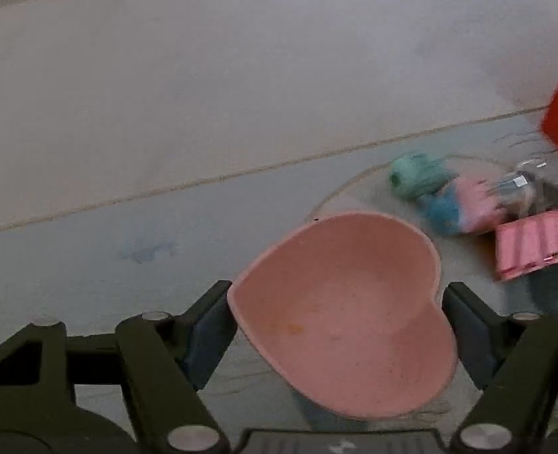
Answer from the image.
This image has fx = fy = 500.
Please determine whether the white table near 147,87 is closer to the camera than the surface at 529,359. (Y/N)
N

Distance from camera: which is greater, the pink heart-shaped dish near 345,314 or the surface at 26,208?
The surface at 26,208

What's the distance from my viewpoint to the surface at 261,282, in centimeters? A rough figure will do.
15 centimeters

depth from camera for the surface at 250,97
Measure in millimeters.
354 millimeters

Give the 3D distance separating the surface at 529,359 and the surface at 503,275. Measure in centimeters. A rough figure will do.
19 centimeters

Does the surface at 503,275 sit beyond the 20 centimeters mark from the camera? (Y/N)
Y

